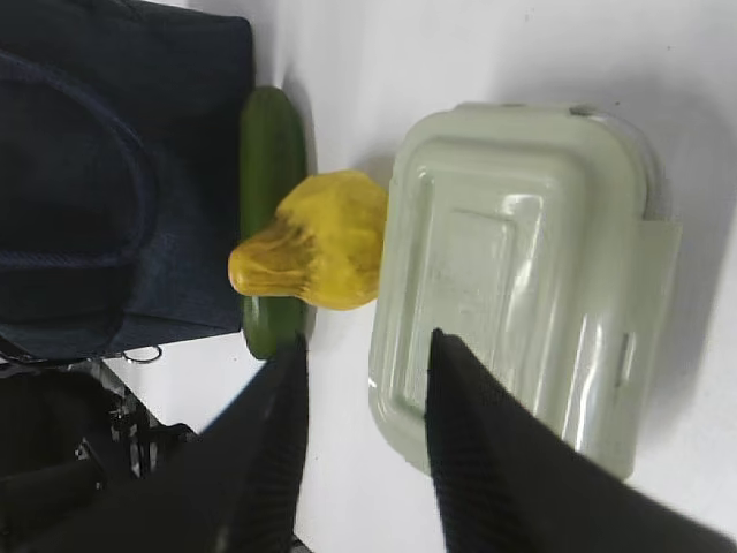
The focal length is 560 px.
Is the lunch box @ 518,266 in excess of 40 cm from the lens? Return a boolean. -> false
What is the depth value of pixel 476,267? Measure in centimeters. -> 19.9 cm
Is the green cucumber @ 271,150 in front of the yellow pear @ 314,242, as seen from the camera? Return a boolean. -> false
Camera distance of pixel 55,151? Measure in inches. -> 12.1 in
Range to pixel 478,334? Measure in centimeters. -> 19.9 cm
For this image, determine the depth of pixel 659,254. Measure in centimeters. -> 16.9 cm
